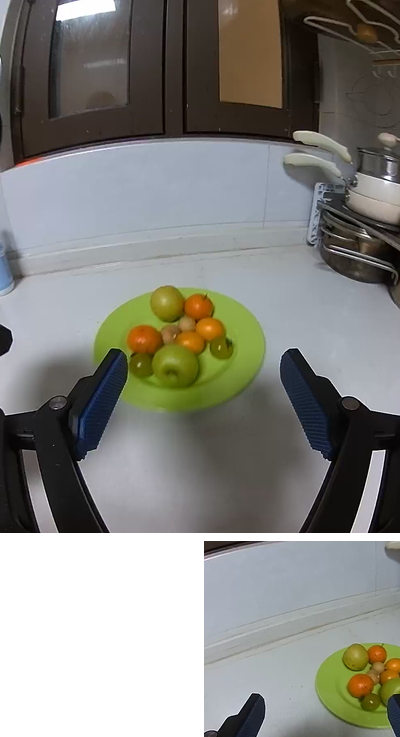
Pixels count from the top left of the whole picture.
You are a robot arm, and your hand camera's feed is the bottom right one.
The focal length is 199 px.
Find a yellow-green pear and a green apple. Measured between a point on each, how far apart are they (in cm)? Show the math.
Yellow-green pear: pixel (355, 656), depth ≈ 36.2 cm
Green apple: pixel (395, 689), depth ≈ 27.4 cm
Difference across the image ≈ 6.5 cm
Depth difference = 36.2 − 27.4 = 8.8 cm
Straight-line distance = √(difference across the image² + depth difference²) = √(6.5² + 8.8²) = 10.9 cm
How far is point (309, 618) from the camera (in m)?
0.534
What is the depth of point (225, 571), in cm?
38.6
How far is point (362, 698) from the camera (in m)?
0.305
